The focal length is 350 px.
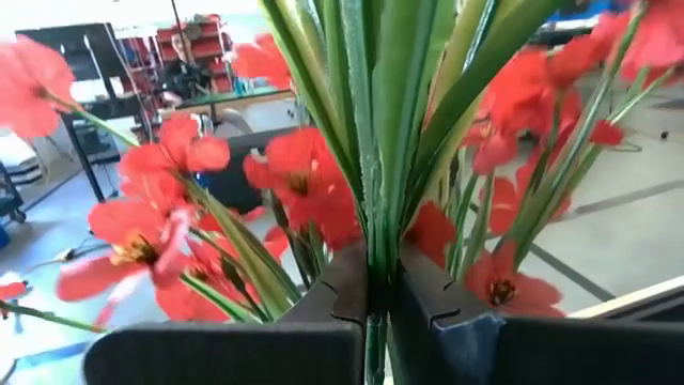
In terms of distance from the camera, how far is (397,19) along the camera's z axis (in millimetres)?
74

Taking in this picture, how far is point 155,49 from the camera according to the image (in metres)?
2.752

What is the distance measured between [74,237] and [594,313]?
3324 millimetres

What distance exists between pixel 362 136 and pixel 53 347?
2.240m

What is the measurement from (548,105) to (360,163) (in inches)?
2.96

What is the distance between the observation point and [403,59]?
77mm

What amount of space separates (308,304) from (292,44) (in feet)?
0.209

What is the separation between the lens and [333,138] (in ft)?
0.309

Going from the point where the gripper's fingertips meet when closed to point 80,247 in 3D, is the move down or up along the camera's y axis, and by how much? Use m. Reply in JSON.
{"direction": "down", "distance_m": 0.362}

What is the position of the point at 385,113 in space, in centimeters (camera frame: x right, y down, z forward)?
(1.0, -1.9, 8.2)

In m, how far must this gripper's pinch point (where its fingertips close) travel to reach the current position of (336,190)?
0.024

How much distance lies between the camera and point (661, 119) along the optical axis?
363.1 cm

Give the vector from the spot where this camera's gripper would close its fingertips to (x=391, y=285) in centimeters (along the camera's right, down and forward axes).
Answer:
(0.2, 0.5, -1.7)

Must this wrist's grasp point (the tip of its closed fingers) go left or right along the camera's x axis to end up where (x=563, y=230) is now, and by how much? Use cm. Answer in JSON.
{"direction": "right", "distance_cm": 132.4}

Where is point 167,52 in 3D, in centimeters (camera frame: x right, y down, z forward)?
(-144.9, -116.8, 281.1)

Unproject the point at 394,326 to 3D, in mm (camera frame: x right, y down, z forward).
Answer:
(13, 35, 92)

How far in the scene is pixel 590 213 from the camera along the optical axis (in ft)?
7.308

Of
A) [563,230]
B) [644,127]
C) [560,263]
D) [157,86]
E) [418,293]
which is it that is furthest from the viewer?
[644,127]

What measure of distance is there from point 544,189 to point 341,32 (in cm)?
9.2

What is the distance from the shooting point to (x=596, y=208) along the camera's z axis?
2.282 m

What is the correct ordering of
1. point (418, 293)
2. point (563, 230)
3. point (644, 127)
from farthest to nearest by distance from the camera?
point (644, 127) → point (563, 230) → point (418, 293)

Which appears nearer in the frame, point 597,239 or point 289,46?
point 289,46

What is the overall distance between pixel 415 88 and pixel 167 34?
10.989ft

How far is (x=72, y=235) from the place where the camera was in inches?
107.33

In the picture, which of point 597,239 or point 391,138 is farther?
point 597,239

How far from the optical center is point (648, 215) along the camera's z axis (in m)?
2.120
